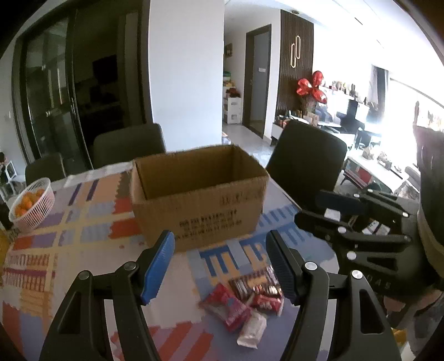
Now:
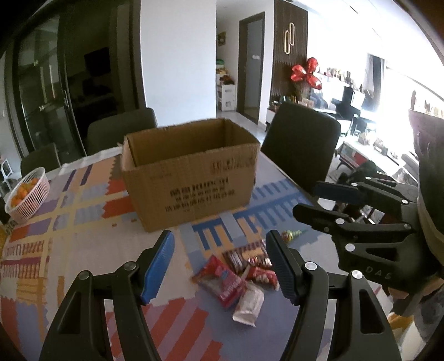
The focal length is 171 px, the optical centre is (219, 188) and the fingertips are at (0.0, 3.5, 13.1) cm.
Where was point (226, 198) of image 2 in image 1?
[233, 227]
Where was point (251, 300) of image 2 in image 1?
[255, 326]
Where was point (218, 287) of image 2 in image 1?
[224, 313]
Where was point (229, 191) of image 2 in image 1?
[236, 221]
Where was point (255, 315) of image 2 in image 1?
[258, 339]
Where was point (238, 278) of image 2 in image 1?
[243, 305]
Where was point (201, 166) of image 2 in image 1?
[211, 200]
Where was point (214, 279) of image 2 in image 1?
[220, 305]
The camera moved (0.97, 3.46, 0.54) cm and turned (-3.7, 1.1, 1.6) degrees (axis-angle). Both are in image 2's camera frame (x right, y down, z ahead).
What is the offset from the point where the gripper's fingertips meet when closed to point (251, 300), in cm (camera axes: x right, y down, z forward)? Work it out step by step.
Match in image 1: (255, 326)
Lens distortion: too large to triangulate
Estimated depth ≈ 18.9 cm
Right of the camera ≈ 4.2 cm
Down from the camera ≈ 14.9 cm
From the fingertips = (right, down, depth) - fingertips = (4.2, 14.9, 18.9) - (0.0, 3.5, 13.1) = (4.2, 11.4, 5.8) cm
Would the fingertips close on that exact spot? no
